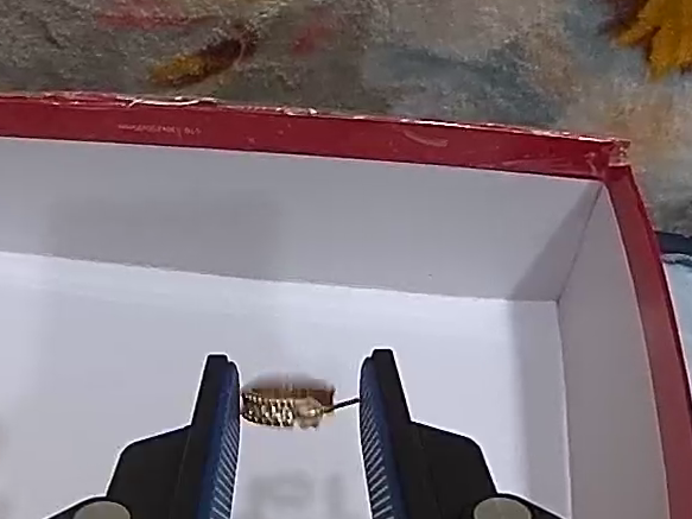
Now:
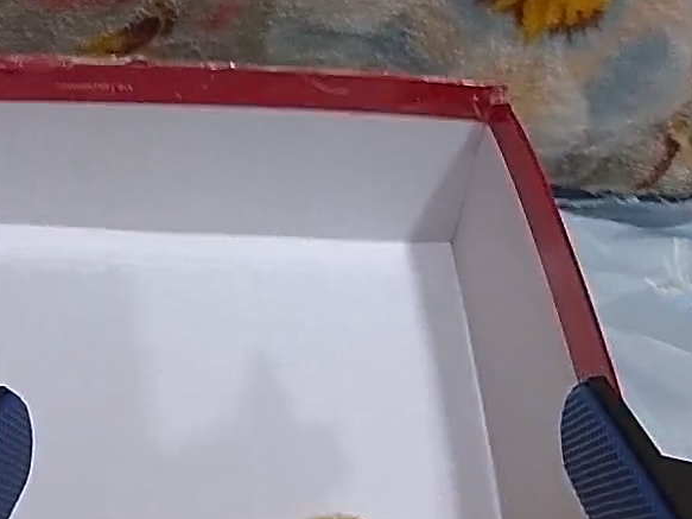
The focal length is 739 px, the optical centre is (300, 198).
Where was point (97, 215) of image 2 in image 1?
[170, 256]
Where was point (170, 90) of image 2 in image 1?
[243, 135]
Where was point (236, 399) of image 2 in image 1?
[303, 477]
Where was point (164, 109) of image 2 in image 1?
[237, 155]
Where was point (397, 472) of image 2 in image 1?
out of view
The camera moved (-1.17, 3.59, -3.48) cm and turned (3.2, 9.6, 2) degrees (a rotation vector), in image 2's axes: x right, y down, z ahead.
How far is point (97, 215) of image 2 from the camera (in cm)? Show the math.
Match in image 1: (170, 256)
Lens distortion: small
With the camera's turn undone = (170, 256) rotated by (-3.2, -9.6, -2) degrees = (39, 308)
Parallax in y = 308 − 215 = 93 px
Pixels from centre = 308 − 198 = 110 px
Depth = (focal length × move down − pixels from centre × move ahead) ÷ parallax = (739 × 3.59 − 110 × (-3.48)) ÷ 93 = (2653.01 − (-382.8)) ÷ 93 = 3035.81 ÷ 93 = 32.6 cm
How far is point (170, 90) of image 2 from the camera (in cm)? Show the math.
Match in image 1: (243, 135)
Lens distortion: small
With the camera's turn undone = (243, 135) rotated by (-3.2, -9.6, -2) degrees = (114, 180)
Parallax in y = 180 − 90 = 90 px
Pixels from centre = 180 − 198 = -18 px
Depth = (focal length × move down − pixels from centre × move ahead) ÷ parallax = (739 × 3.59 − (-18) × (-3.48)) ÷ 90 = (2653.01 − 62.64) ÷ 90 = 2590.37 ÷ 90 = 28.8 cm
